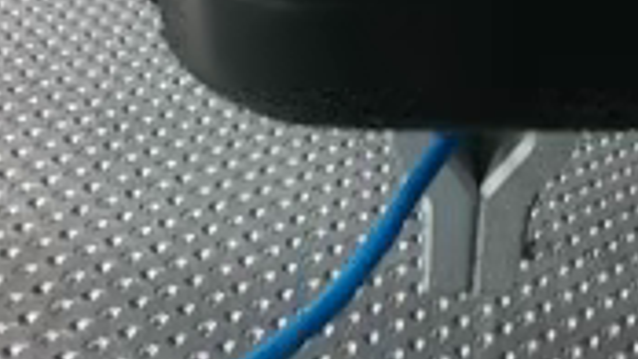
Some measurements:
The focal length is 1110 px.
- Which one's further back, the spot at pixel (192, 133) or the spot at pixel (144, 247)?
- The spot at pixel (192, 133)
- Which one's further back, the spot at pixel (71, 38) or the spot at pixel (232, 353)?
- The spot at pixel (71, 38)
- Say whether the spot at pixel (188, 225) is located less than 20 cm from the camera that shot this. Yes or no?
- No
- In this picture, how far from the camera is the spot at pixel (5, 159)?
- 55.5 cm
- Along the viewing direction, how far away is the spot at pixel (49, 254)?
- 49.5 cm
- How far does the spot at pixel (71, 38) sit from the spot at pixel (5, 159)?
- 14.0 cm
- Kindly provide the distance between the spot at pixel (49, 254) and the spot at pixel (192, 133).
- 12.9 cm
